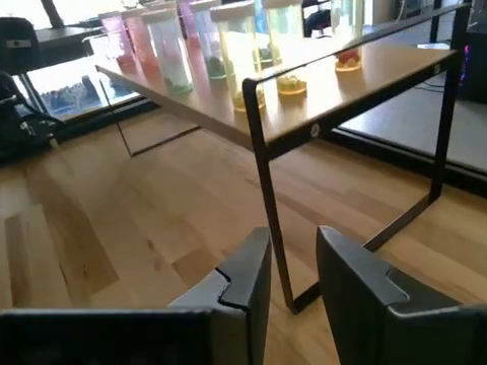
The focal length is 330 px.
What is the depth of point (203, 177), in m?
0.450
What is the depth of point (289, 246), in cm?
31.8
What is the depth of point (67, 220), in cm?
40.7
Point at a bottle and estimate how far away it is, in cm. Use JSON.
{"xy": [160, 19], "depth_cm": 24.1}
